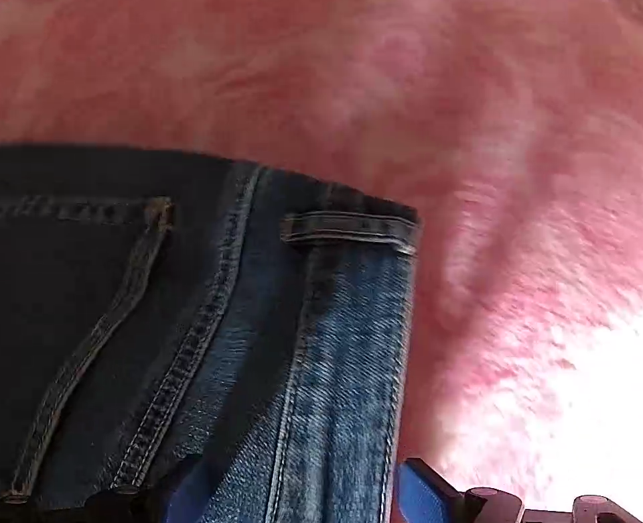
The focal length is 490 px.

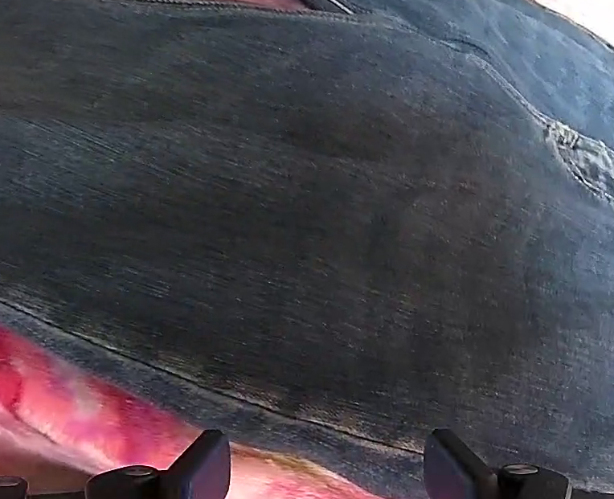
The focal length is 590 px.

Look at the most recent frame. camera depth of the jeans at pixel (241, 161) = 245 mm.
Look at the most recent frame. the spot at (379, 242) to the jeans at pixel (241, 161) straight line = 66 mm.
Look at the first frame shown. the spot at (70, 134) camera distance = 283 mm.
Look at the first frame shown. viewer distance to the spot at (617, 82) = 341 mm.
